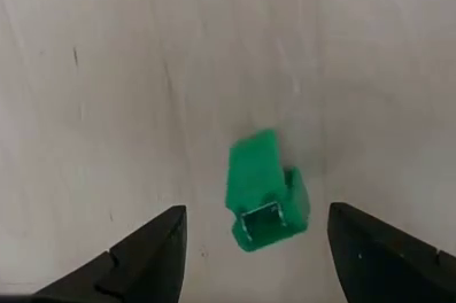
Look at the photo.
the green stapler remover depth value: 99 mm
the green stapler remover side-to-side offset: right 1 mm
